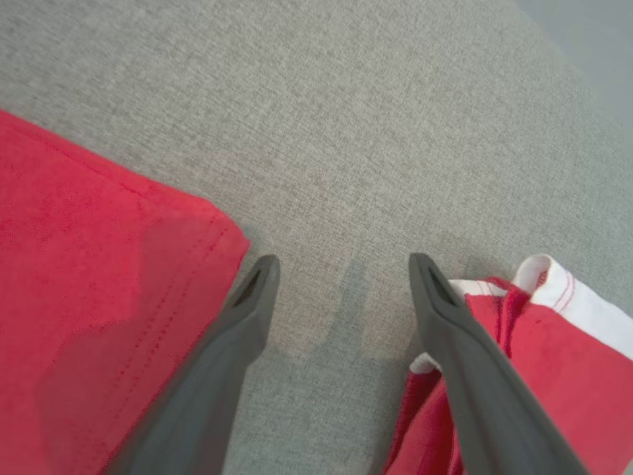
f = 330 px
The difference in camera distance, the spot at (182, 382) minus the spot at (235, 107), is -69mm.
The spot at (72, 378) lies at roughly 106mm from the camera.
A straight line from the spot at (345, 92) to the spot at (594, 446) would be 211mm long.
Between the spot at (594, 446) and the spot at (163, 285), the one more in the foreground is the spot at (163, 285).
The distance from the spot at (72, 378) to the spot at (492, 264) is 194mm.
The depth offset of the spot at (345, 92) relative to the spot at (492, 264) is -28mm.
